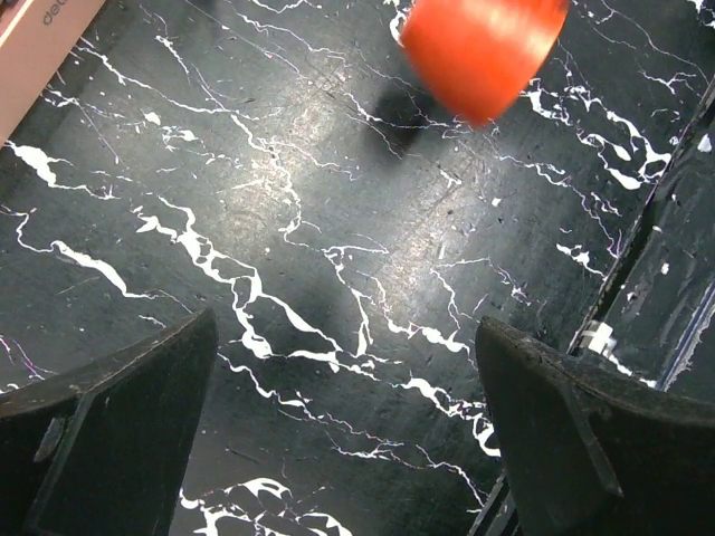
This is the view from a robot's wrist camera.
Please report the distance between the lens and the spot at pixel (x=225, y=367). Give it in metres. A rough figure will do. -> 0.26 metres
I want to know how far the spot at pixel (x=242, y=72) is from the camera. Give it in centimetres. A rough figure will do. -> 26 centimetres
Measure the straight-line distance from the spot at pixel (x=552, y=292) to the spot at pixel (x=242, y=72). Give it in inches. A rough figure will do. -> 10 inches
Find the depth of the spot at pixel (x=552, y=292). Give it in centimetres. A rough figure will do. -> 29 centimetres
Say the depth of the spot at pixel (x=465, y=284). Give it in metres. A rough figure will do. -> 0.28 metres
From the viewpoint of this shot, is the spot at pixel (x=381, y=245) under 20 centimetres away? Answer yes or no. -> no
